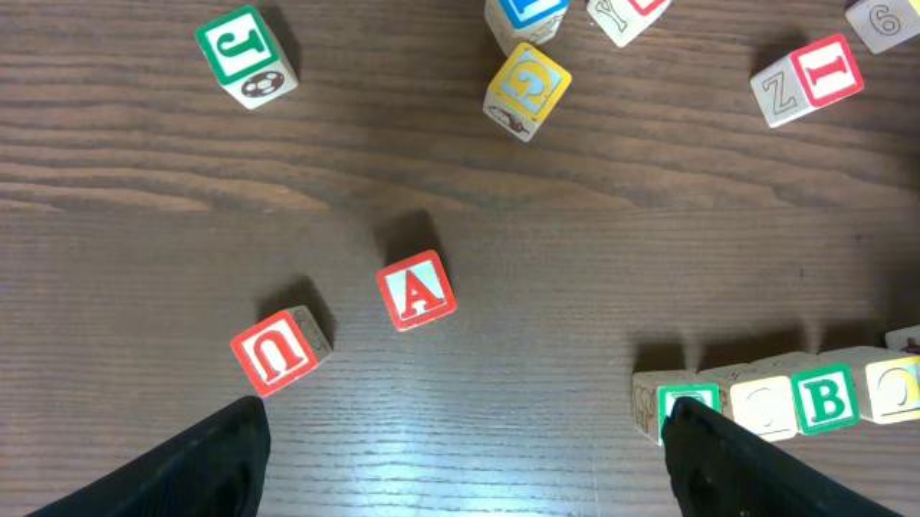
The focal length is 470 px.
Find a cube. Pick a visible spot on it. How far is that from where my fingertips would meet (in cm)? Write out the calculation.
Where the fingertips would meet: pixel (458, 424), depth ≈ 9.5 cm
Cube: pixel (812, 78), depth ≈ 22.4 cm
Ahead = object depth − fingertip depth = 22.4 − 9.5 = 12.9 cm
Right of the fingertips ≈ 17.1 cm
Down from the fingertips ≈ -12.2 cm
Distance = √(ahead² + right² + down²) = √(12.9² + 17.1² + (-12.2)²) = 24.7 cm
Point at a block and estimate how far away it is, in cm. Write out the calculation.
Pixel: (237, 42)
Edges: (215, 74), (277, 42)
Size in the image = √((277 − 215)² + (74 − 42)²) = 70 px
True size ≈ 3.2 cm
Distance from the camera = focal length × true size ÷ size in the image = 470 × 3.2 ÷ 70 = 21.5 cm
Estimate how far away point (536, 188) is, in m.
0.249
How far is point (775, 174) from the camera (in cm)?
25.5
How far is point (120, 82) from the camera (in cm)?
24.3
